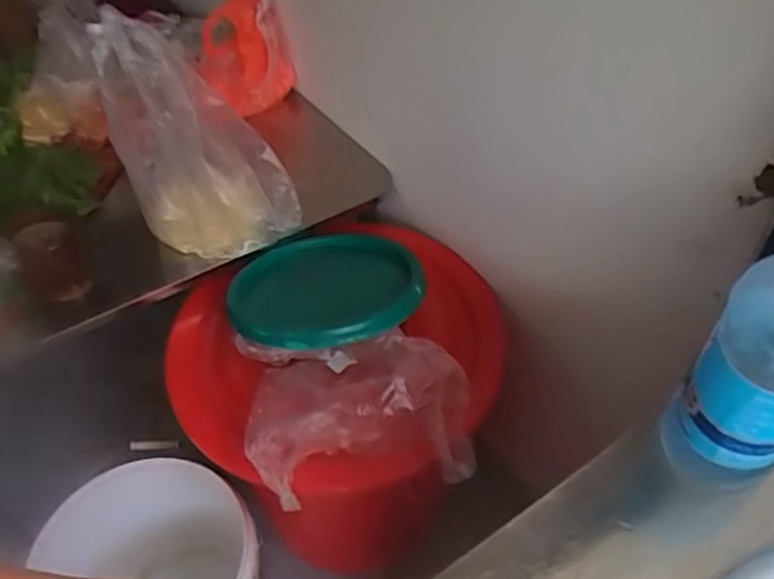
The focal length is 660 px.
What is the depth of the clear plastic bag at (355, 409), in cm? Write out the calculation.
Edge pixels: (244, 440), (471, 440)
True size ≈ 29.3 cm
Size in pixels = 471 - 244 = 227 px
Distance = focal length * true size / size in pixels = 660 * 29.3 / 227 = 85.2 cm
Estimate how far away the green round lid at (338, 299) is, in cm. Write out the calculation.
Edge pixels: (225, 308), (424, 275)
True size ≈ 30.2 cm
Size in pixels = sqrt((424 - 225)^2 + (308 - 275)^2) = 202 px
Distance = focal length * true size / size in pixels = 660 * 30.2 / 202 = 98.7 cm
